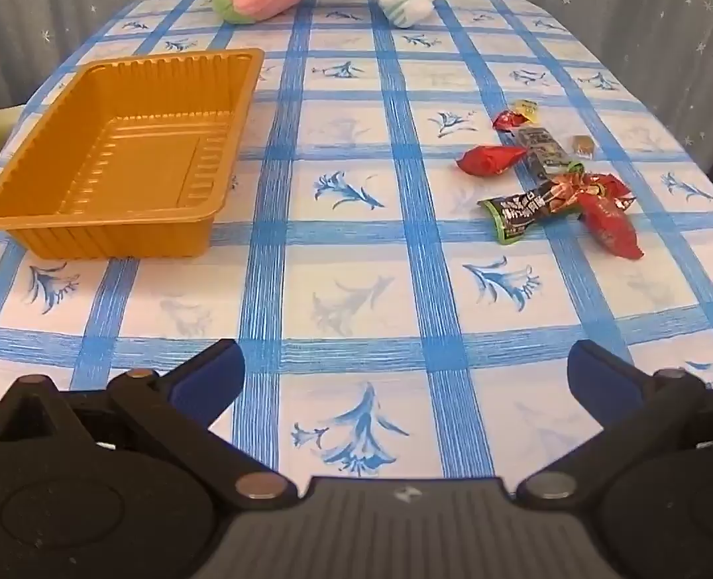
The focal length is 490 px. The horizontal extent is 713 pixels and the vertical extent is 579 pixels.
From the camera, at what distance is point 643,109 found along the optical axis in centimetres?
54.1

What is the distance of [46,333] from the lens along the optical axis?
12.37 inches

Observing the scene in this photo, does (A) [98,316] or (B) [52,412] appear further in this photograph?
(A) [98,316]

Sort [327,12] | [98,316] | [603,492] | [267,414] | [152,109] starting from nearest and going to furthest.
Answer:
1. [603,492]
2. [267,414]
3. [98,316]
4. [152,109]
5. [327,12]

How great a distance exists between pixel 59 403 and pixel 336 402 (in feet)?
0.74

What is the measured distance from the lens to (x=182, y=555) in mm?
51

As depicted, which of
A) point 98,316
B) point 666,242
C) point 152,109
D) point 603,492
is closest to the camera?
point 603,492

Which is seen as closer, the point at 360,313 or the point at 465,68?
the point at 360,313

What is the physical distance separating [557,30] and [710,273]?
55.5cm

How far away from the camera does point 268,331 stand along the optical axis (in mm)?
328

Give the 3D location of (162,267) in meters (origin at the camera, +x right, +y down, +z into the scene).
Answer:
(-0.149, -0.013, 0.359)

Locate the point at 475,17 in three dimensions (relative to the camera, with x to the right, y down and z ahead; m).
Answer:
(0.193, -0.452, 0.718)

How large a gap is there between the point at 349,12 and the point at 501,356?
2.109 ft

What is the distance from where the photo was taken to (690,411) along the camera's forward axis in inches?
2.87

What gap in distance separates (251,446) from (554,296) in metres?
0.24

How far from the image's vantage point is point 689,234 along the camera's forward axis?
1.277 feet

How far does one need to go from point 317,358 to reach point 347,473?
7.9cm

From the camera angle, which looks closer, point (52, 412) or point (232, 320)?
point (52, 412)

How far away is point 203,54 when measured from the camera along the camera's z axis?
46.9 cm

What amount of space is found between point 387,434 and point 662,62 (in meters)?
1.26

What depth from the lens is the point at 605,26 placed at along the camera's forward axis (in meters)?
0.90

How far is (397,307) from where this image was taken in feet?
1.12

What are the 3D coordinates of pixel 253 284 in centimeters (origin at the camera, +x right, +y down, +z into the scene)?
(-7.4, -0.3, 35.3)
